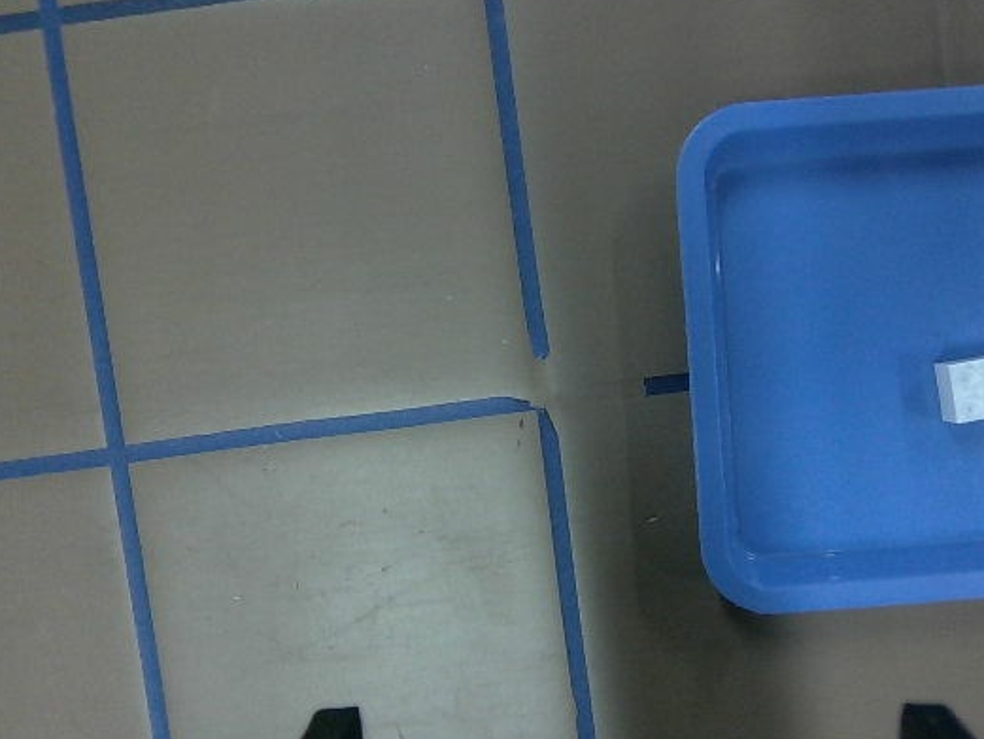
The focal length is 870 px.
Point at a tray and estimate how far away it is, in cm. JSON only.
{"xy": [875, 237], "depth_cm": 48.0}
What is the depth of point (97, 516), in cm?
49.1
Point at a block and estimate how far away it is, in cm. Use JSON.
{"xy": [971, 386], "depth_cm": 46.6}
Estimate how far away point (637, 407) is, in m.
0.487
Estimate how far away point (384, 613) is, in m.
0.494
